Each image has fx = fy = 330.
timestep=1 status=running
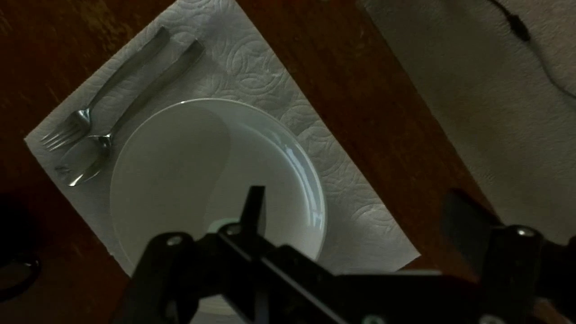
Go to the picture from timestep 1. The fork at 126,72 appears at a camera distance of 33.8 cm.
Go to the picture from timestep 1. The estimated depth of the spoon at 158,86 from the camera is 33.7 cm.
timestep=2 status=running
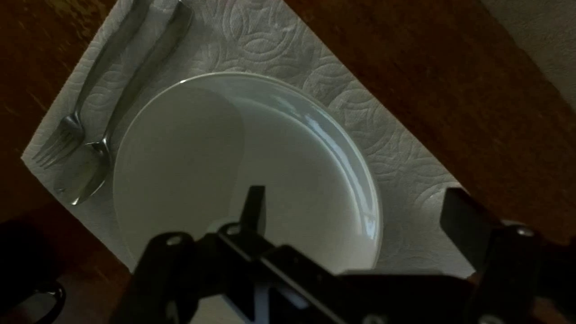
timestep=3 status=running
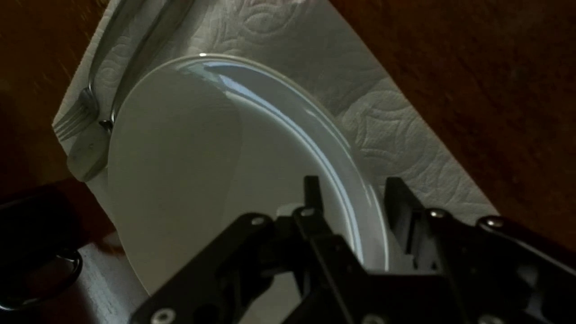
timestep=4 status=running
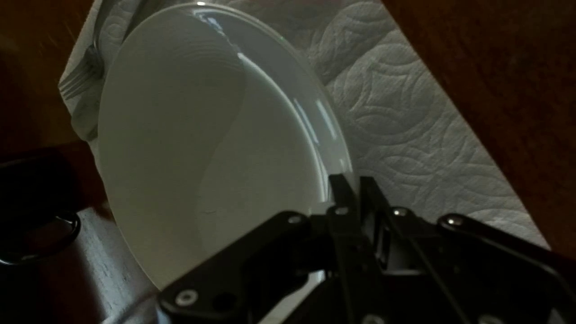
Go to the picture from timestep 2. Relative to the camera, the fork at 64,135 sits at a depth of 30.5 cm.
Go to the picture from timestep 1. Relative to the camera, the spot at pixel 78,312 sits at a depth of 40.6 cm.
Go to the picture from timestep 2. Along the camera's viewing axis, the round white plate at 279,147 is 25.7 cm out.
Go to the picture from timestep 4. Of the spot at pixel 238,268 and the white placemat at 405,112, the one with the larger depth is the white placemat at 405,112.
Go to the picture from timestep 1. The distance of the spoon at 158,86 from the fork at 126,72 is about 3.5 cm.
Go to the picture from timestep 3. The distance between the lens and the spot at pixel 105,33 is 25.0 cm.
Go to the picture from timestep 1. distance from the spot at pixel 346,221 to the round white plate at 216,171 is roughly 14.3 cm
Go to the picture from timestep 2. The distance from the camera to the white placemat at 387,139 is 24.5 cm.
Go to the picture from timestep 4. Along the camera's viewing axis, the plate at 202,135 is 22.3 cm out.
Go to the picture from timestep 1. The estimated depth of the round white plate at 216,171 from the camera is 33.9 cm.
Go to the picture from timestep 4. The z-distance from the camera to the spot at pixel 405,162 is 17.5 cm.
